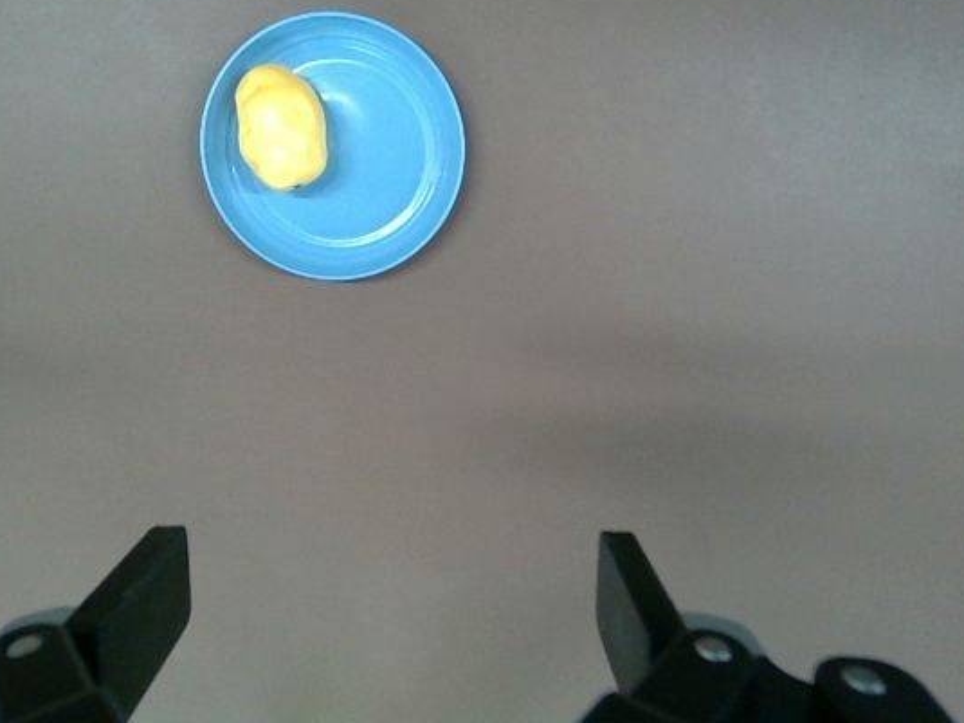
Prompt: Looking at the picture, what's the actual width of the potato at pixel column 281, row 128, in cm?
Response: 6.3

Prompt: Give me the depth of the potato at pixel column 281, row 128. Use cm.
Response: 49.6

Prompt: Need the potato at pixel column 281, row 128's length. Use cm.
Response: 9.2

